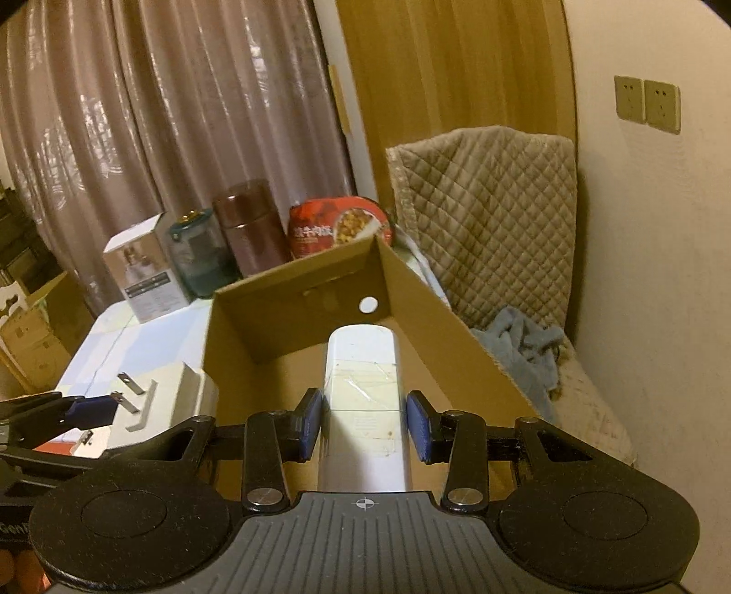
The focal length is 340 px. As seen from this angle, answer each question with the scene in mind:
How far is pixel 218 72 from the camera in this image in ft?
3.478

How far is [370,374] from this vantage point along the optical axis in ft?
0.472

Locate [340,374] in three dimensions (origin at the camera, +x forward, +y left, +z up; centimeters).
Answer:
(14.4, 1.0, -2.5)

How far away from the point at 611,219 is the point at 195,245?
34.68 inches

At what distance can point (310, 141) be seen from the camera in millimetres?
1354

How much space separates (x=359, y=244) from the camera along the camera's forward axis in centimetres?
41.1

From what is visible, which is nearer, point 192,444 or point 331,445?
point 192,444

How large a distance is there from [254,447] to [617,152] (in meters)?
0.793

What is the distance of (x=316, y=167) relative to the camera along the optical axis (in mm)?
1424

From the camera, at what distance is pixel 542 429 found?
79 millimetres

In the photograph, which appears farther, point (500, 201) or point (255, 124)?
point (255, 124)

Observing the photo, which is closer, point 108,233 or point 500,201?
point 500,201

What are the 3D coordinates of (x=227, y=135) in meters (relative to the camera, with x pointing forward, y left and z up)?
(1.241, 0.592, 0.781)

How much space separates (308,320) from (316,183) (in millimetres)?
1187

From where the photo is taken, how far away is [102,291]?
154.6 cm

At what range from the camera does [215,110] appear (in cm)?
117.4

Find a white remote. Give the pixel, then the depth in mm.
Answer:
(363, 389), 138 mm

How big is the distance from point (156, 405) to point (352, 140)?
1030 mm

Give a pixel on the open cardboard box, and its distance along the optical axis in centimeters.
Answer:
(293, 320), 44.0 centimeters
